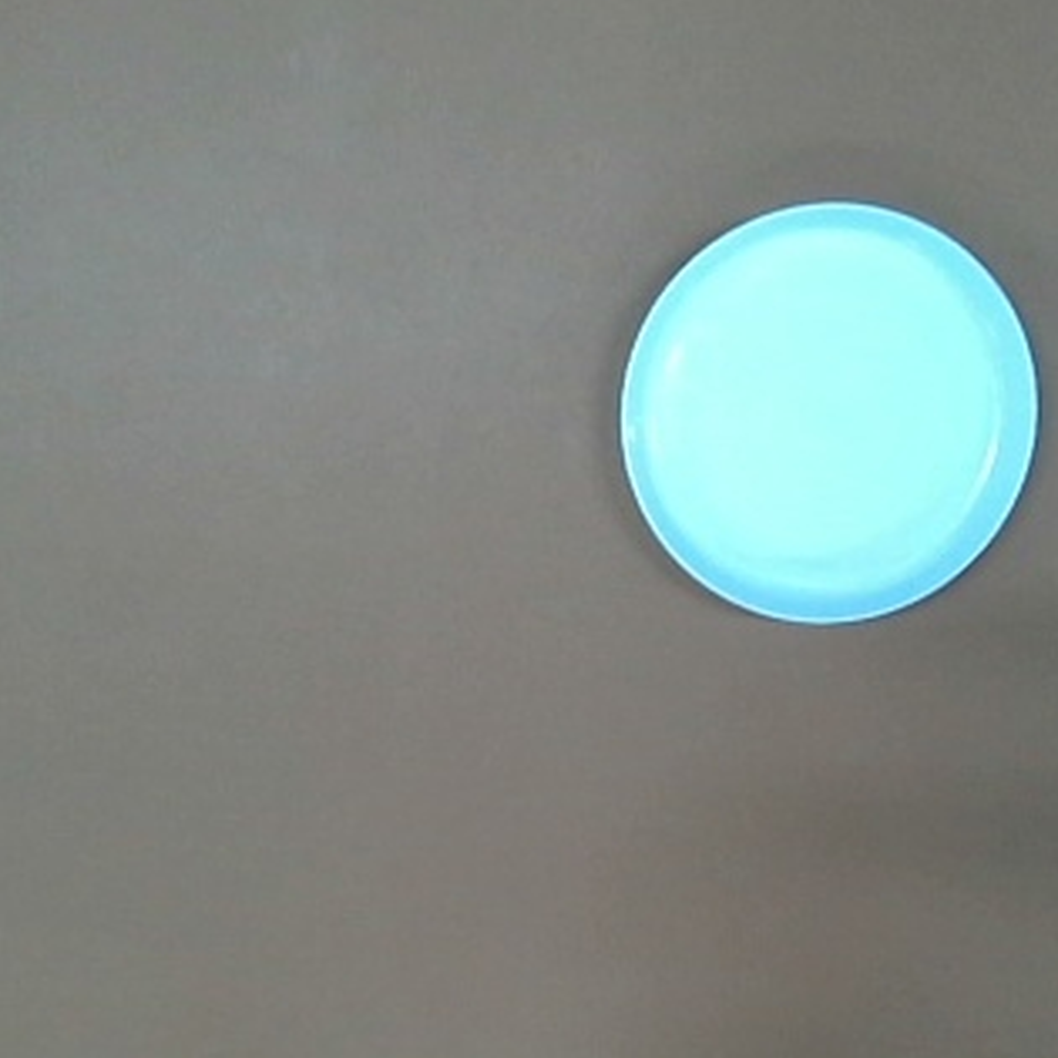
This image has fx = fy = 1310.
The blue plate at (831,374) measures 0.186 m across.
